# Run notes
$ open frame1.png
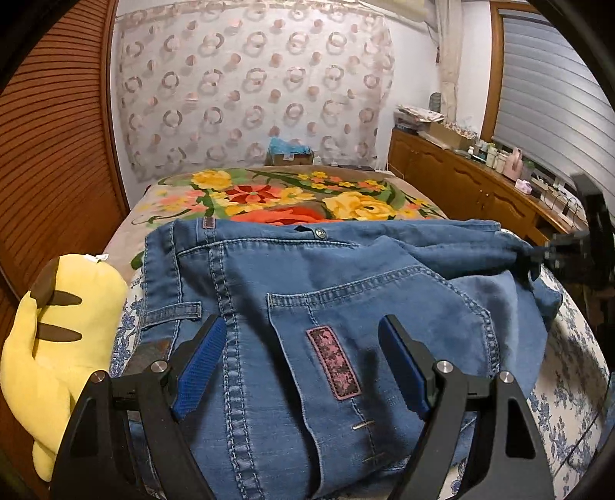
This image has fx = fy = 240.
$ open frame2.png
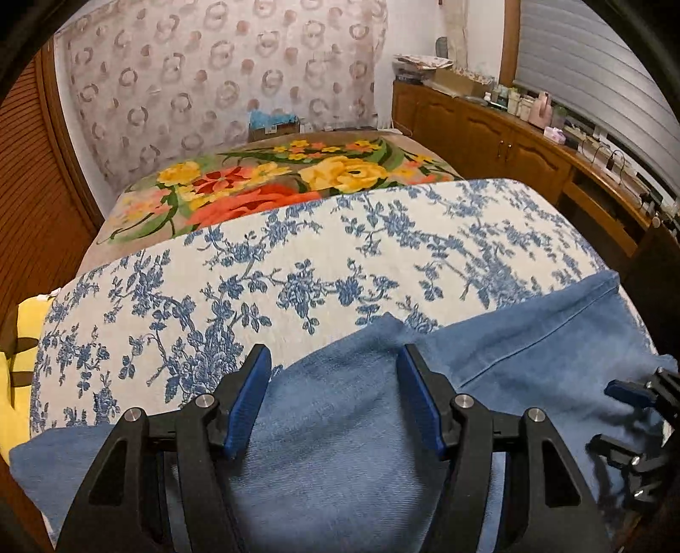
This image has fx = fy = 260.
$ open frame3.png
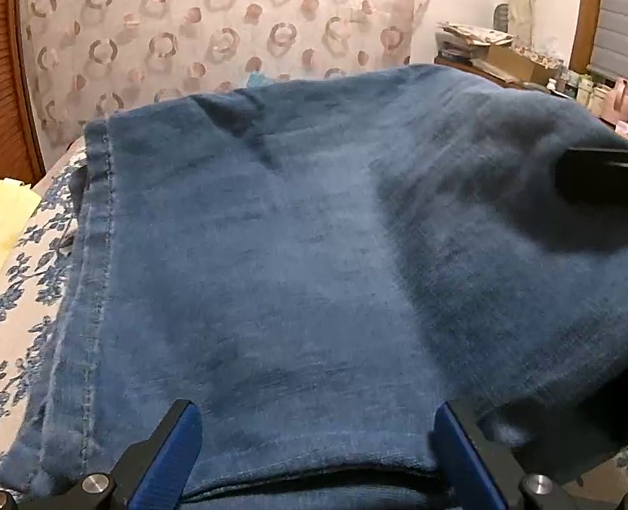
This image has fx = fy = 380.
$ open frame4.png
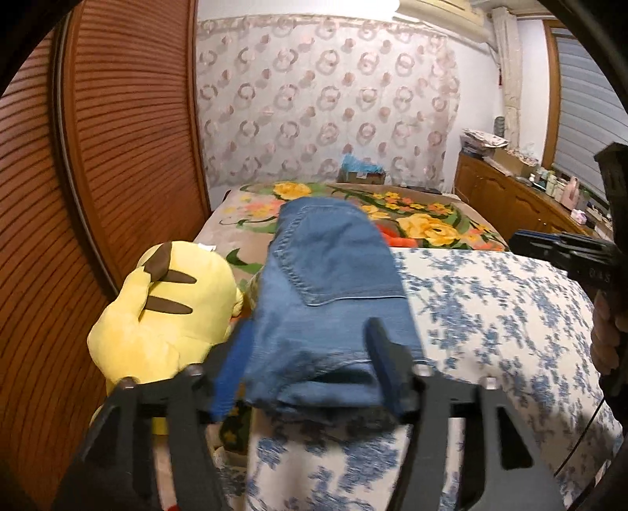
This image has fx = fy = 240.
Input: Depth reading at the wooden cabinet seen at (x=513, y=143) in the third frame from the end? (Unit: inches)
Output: 36.8
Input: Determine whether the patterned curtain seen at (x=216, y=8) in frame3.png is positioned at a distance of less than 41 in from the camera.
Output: No.
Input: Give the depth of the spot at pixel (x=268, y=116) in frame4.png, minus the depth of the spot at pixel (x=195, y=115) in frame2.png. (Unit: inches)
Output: 12.7
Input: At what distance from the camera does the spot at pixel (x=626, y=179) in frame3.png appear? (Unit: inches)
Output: 3.7
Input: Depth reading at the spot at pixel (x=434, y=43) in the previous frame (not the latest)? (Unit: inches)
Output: 77.1
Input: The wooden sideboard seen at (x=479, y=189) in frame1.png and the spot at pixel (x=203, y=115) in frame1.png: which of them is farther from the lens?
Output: spot at pixel (x=203, y=115) in frame1.png
